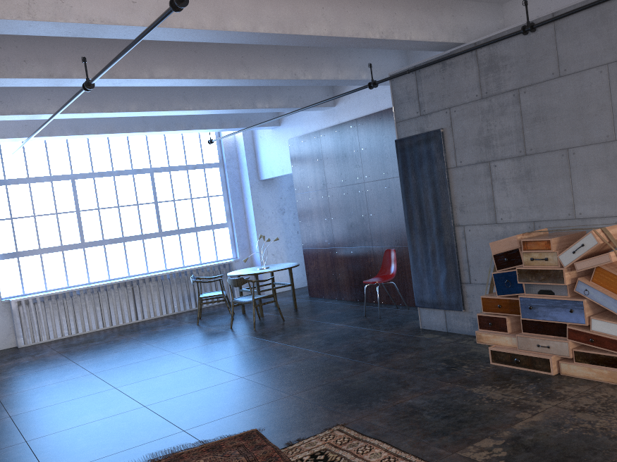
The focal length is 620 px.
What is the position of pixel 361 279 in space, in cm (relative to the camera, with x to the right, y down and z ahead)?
(93, 85, 1092)

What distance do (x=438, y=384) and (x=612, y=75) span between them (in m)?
3.23

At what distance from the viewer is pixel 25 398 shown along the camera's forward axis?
7.51 m

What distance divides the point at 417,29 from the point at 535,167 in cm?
203

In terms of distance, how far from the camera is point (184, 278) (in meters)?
12.9

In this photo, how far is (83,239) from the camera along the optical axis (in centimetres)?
1220

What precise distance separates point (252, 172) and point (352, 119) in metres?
3.65

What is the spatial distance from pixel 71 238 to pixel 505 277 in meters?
8.85

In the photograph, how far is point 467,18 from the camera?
733 centimetres

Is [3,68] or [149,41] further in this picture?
[149,41]

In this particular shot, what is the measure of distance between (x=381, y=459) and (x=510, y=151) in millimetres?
3757

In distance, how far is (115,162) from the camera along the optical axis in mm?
12584

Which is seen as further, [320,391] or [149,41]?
[149,41]

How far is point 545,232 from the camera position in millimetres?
5991

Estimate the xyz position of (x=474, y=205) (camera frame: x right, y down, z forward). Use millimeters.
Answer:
(1912, -289, 7121)

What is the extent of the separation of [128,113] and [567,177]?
608cm

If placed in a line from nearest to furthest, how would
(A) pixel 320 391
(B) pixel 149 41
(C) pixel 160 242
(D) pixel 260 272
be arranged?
(A) pixel 320 391 < (B) pixel 149 41 < (D) pixel 260 272 < (C) pixel 160 242

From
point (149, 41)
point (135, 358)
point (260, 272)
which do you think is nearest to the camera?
point (149, 41)

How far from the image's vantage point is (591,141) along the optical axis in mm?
5766

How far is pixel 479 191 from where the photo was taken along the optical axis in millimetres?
7018

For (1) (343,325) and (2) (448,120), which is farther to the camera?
(1) (343,325)

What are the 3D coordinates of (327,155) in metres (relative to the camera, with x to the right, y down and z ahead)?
(0.35, -1.35, 11.29)

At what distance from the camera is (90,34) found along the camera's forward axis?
5.33m
